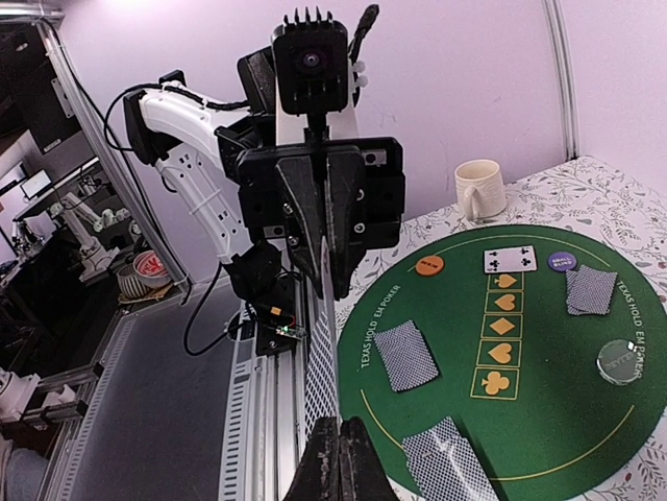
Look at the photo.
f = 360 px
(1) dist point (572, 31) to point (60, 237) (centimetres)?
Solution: I get 441.2 cm.
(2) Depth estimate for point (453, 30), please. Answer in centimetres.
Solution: Its depth is about 60.7 cm.
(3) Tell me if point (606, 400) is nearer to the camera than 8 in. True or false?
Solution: false
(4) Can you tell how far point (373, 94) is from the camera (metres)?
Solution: Roughly 0.668 m from the viewpoint.
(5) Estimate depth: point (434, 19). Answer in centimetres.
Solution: About 59.4 cm.
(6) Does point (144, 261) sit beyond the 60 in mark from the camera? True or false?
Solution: false
